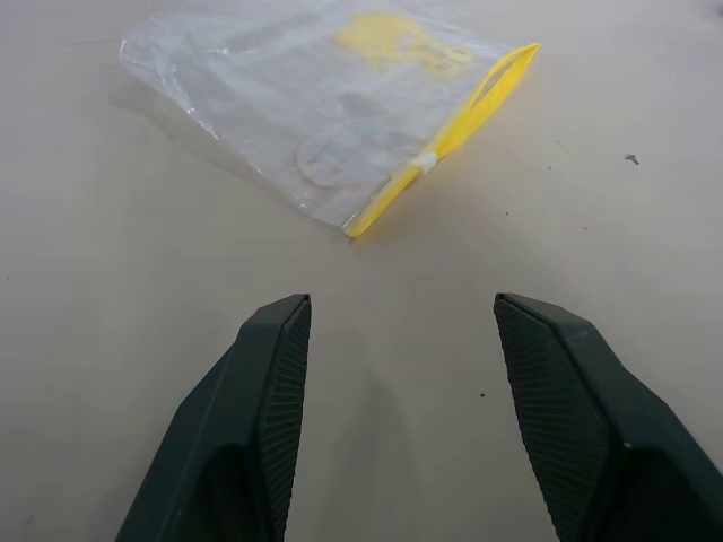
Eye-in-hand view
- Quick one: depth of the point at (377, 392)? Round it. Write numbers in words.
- Twelve centimetres.
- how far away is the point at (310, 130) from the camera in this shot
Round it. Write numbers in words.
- Eighteen centimetres.
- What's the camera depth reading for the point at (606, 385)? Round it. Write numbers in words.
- Six centimetres.
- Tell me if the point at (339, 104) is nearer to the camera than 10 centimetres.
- No.
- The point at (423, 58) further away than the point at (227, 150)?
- Yes.
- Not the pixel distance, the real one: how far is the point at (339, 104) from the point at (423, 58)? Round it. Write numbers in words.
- Five centimetres.
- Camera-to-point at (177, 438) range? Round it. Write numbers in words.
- Six centimetres.
